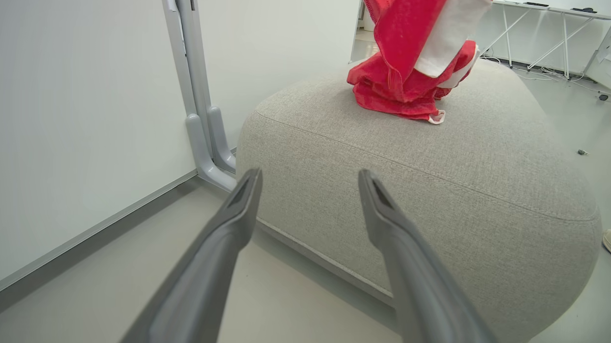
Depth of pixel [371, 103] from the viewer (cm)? 37.7 cm
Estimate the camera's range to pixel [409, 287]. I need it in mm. 62 mm
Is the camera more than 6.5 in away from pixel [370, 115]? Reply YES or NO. YES
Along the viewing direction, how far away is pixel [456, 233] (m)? 0.288 m
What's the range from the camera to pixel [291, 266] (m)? 0.540 m
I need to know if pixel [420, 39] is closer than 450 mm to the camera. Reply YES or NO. YES
